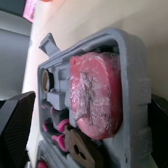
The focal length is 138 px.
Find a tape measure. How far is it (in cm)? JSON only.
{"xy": [94, 95], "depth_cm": 7.9}
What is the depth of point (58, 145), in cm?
14.7
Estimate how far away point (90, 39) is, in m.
0.086
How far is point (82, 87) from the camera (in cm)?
9.1
